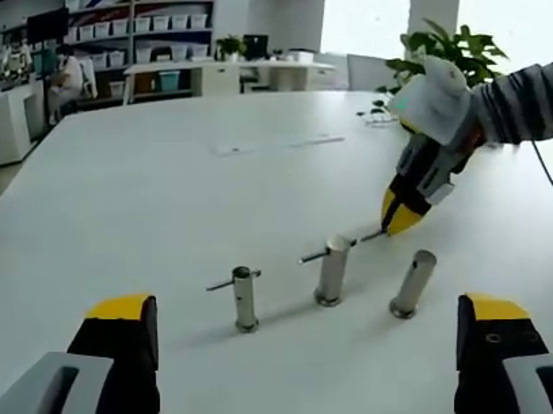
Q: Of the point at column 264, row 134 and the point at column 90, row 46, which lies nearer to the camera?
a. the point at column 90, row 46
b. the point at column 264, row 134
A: b
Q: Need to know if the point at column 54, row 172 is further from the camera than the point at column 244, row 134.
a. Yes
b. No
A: b
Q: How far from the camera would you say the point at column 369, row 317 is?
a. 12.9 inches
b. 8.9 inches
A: b
